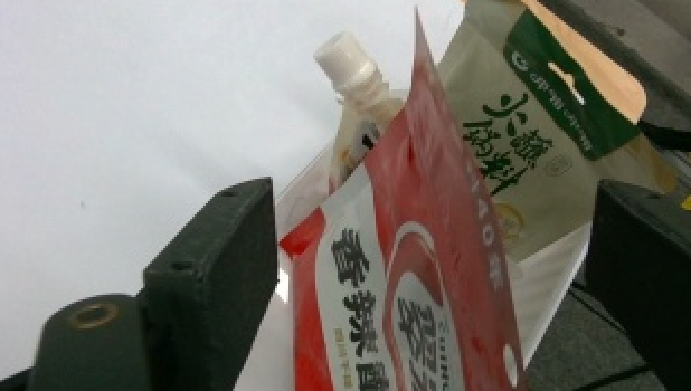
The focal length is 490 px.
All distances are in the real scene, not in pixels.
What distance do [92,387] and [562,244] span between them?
26.6 cm

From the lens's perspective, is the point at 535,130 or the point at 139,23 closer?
the point at 535,130

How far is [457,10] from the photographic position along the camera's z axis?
41.2 centimetres

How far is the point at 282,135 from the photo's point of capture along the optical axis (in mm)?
341

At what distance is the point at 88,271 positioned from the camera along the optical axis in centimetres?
28.9

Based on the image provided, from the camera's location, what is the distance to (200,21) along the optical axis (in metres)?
0.36

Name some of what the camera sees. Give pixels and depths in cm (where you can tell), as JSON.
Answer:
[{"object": "green packet", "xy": [526, 130], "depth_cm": 25.2}, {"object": "spout", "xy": [347, 65], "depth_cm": 17.6}, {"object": "red packet", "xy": [421, 336]}]

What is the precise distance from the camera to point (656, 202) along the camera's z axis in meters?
0.08

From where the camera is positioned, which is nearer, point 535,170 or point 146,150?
point 535,170

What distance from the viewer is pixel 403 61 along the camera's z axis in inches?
15.06

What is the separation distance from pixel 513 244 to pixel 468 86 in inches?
3.89

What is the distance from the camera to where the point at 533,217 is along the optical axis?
10.64 inches

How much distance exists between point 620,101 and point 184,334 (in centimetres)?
47.7

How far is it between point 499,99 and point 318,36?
0.17 m

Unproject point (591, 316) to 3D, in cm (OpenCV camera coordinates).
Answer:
(54.0, 26.5, 102.4)

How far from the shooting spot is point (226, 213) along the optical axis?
0.09m

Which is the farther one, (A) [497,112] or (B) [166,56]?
(B) [166,56]

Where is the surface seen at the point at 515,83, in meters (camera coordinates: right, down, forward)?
(0.089, -0.058, 0.244)
